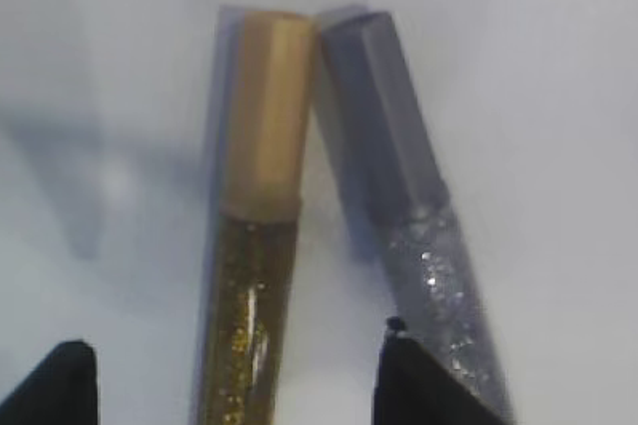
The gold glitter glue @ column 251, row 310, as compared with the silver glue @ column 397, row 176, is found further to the left in the image.
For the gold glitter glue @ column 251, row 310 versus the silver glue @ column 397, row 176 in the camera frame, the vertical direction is down.
